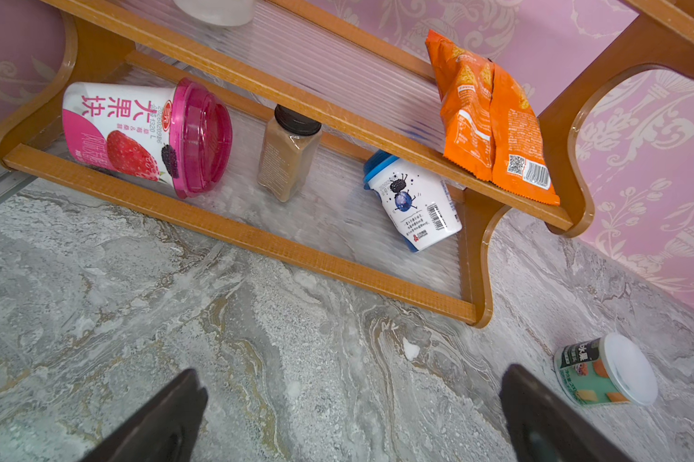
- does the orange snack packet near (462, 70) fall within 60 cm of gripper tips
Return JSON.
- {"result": true}
